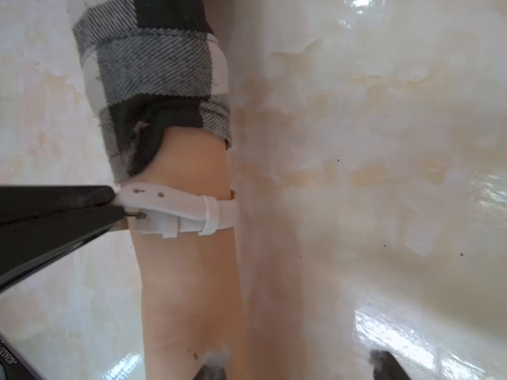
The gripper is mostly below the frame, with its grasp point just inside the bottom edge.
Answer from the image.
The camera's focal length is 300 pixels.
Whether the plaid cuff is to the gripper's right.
No.
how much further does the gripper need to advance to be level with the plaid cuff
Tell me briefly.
About 0.063m, forward only.
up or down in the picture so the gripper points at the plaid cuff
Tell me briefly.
Up.
